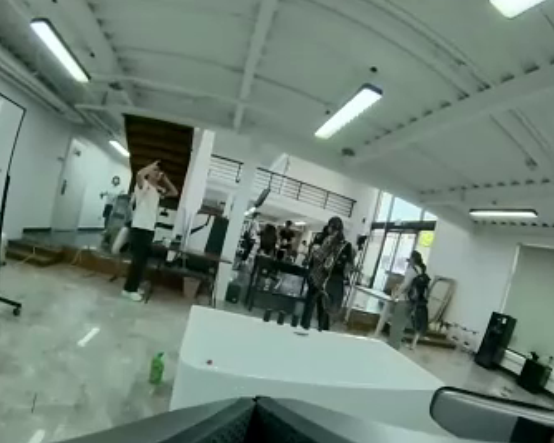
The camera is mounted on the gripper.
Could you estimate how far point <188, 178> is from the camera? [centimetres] Somewhere near 417.4 centimetres.
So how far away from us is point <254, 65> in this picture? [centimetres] I'd estimate 253.8 centimetres.
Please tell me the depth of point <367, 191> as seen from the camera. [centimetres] The depth is 569.9 centimetres.
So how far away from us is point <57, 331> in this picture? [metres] 1.440 metres, roughly.
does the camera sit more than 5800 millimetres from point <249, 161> No
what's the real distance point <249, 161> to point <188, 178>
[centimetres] ~106.9 centimetres
